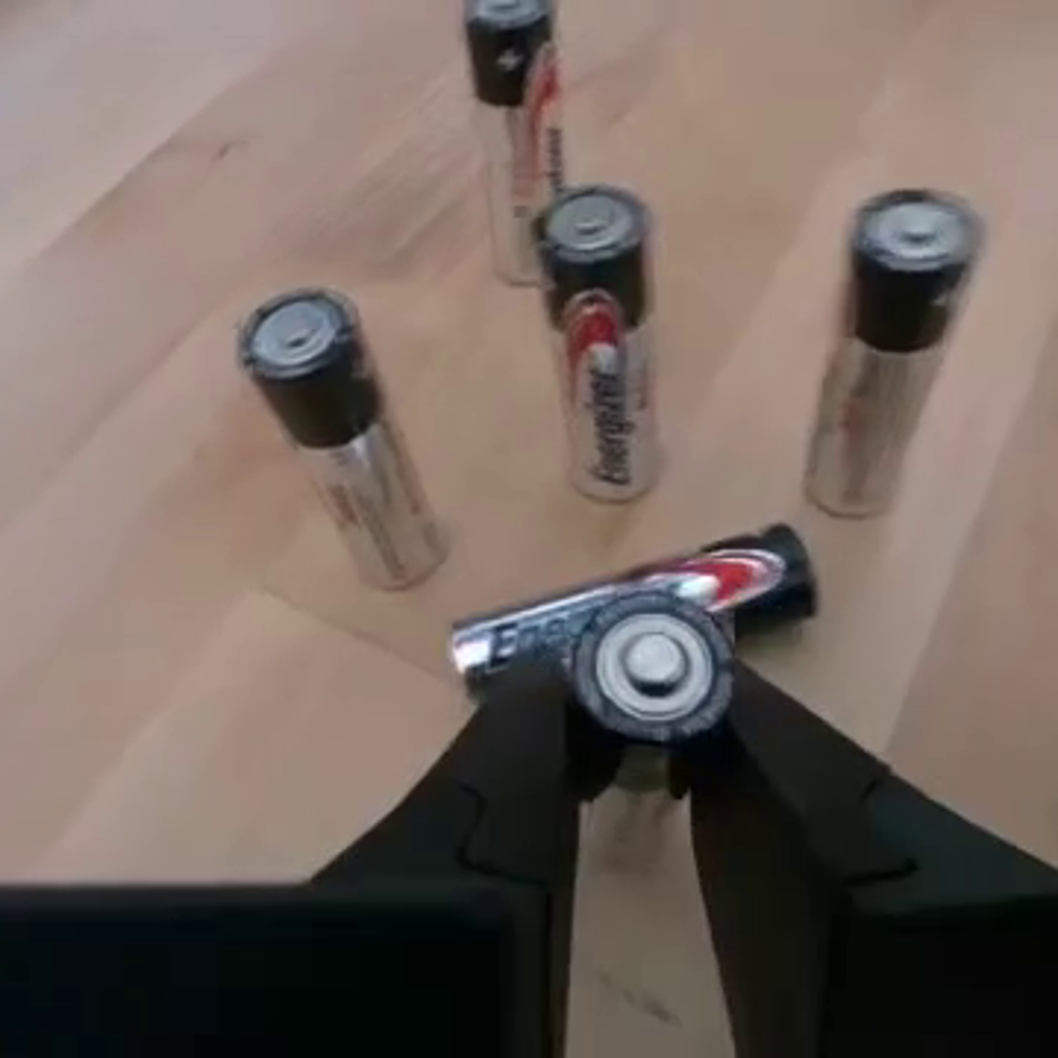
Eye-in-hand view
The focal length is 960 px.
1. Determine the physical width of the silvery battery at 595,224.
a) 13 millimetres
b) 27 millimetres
a) 13 millimetres
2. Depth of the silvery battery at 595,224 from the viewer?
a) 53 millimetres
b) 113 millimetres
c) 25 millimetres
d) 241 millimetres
b) 113 millimetres
